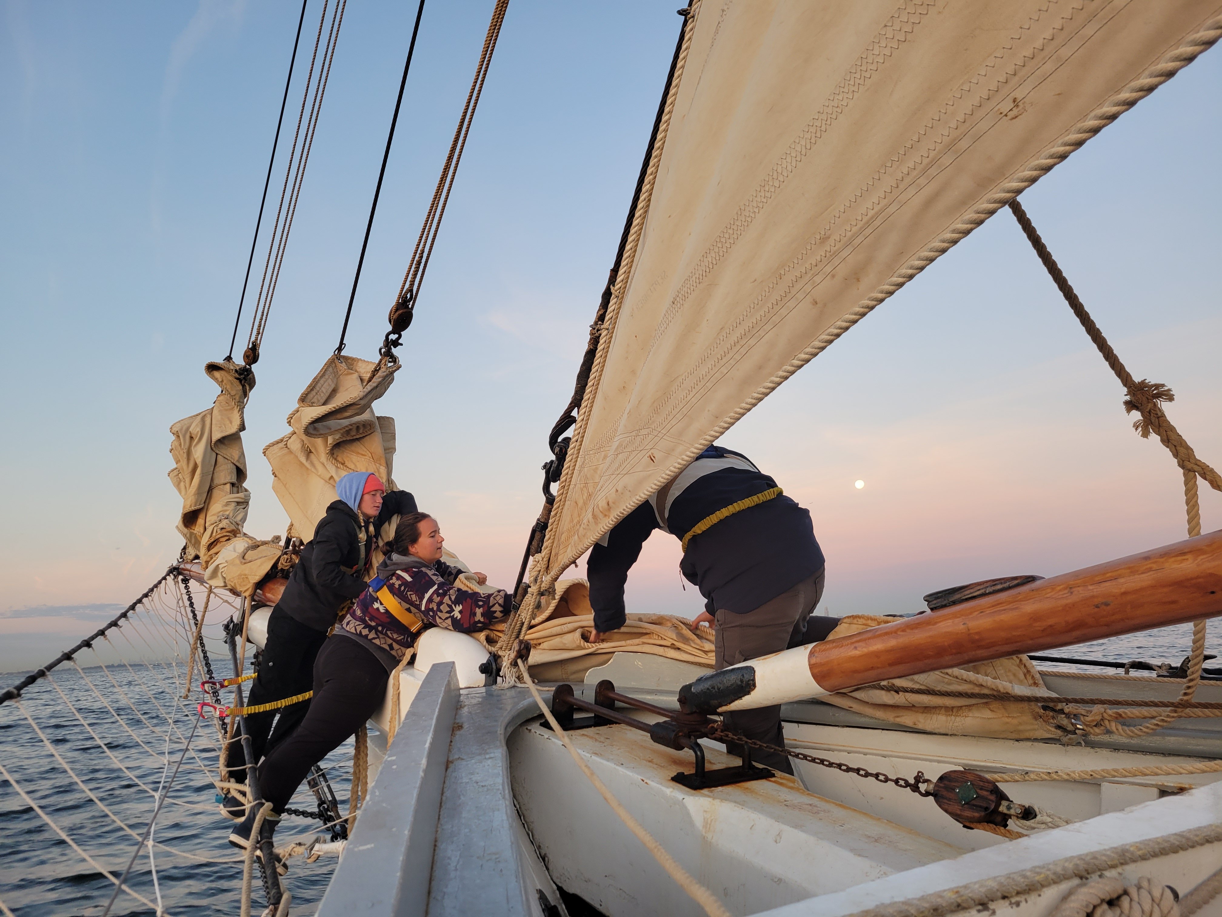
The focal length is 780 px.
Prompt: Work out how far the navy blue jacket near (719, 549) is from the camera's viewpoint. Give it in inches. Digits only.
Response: 92.0

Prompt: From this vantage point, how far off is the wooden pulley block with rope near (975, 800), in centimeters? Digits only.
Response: 132.0

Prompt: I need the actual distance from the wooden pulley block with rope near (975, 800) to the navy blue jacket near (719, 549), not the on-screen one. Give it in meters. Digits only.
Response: 1.103

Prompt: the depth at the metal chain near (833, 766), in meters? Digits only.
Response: 1.541

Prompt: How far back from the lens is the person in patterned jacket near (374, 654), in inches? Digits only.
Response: 130.1

